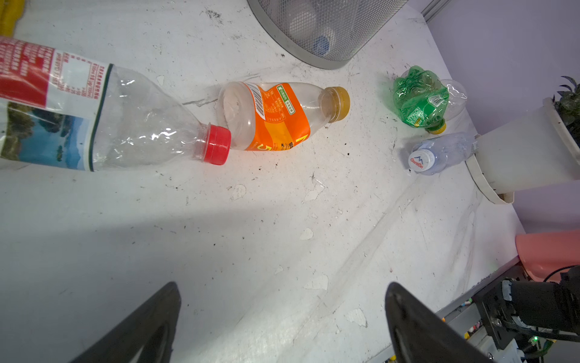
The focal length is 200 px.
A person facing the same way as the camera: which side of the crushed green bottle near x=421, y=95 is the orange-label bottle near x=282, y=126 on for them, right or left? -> Left
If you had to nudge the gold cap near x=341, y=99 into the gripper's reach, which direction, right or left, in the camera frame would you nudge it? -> Left
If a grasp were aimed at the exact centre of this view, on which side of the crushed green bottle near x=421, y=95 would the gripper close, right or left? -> Left
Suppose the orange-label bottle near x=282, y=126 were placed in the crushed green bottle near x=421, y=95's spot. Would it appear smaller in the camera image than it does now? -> Yes
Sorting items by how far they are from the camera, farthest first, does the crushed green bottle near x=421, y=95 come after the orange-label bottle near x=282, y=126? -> No
